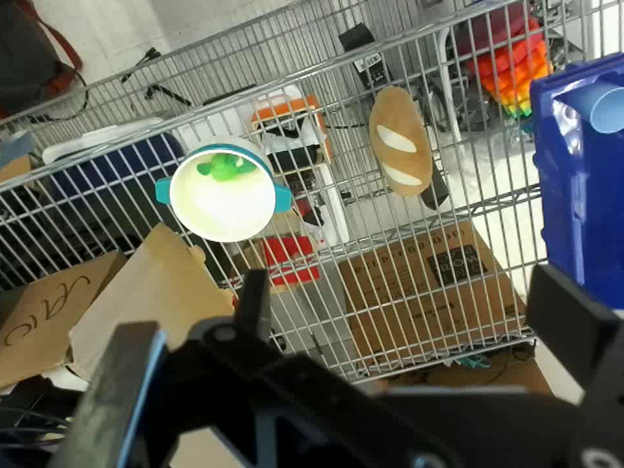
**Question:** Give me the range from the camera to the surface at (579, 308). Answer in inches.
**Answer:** Approximately 5.1 in.

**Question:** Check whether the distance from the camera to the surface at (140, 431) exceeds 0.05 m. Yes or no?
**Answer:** Yes

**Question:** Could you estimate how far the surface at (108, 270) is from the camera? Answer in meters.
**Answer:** It's 0.657 m away.

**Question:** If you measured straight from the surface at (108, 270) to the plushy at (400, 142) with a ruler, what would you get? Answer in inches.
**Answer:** Straight line: 16.8 in.

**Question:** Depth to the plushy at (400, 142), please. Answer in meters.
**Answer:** Close to 0.554 m.

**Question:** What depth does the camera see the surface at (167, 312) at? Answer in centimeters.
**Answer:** Maybe 61.8 cm.

